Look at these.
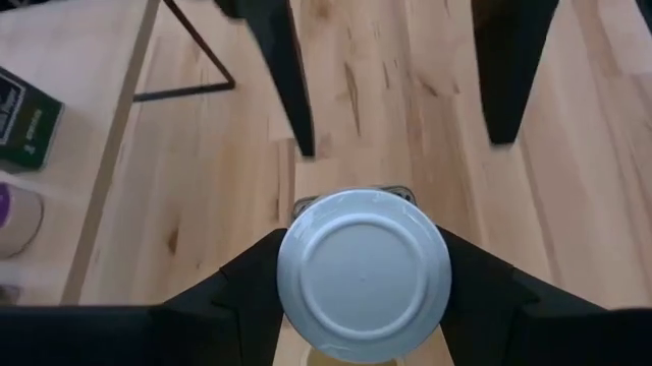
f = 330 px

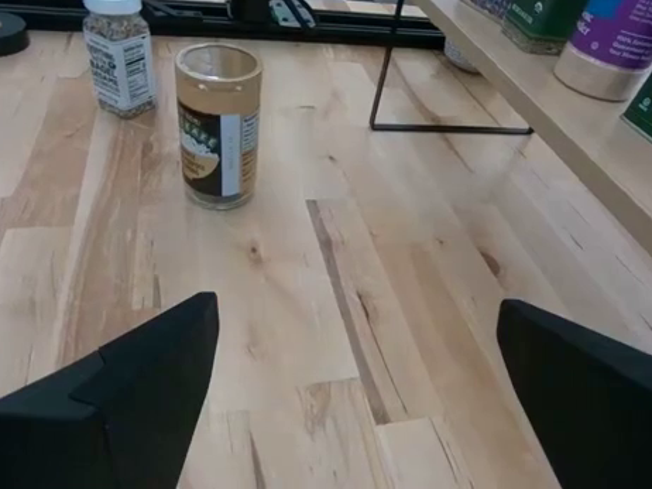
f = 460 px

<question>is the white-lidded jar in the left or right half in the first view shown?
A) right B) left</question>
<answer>B</answer>
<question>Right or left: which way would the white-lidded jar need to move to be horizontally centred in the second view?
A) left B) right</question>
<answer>B</answer>
